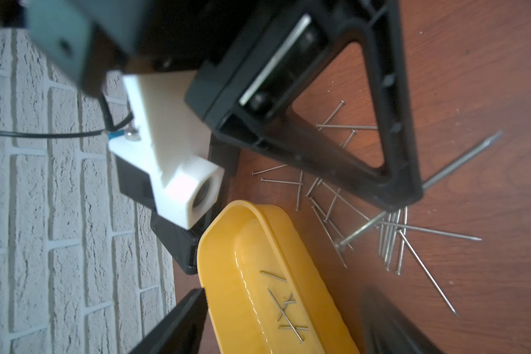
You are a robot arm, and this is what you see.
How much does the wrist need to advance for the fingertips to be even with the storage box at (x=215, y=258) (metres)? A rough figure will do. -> 0.16 m.
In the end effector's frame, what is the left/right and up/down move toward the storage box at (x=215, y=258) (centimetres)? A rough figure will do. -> Left 10 cm and down 15 cm.
